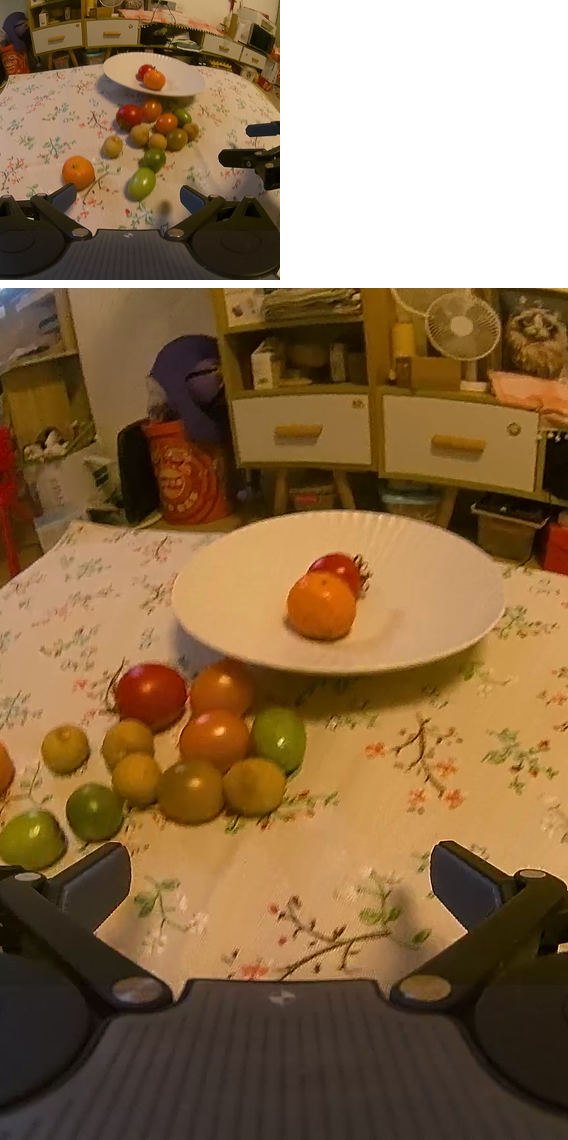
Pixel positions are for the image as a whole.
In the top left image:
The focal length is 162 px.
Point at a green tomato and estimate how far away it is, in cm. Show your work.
Pixel: (142, 183)
Endpoints: (130, 198), (152, 170)
Span in the image = sqrt((152 - 130)^2 + (198 - 170)^2) = 36 px
True span ≈ 3.7 cm
Depth = focal length * true span / span in the image = 162 * 3.7 / 36 = 16.6 cm
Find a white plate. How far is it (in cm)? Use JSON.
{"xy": [116, 65], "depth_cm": 31.0}
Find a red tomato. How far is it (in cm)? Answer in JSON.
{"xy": [145, 70], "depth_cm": 30.4}
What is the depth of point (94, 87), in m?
0.30
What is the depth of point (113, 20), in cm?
82.1
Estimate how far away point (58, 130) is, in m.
0.23
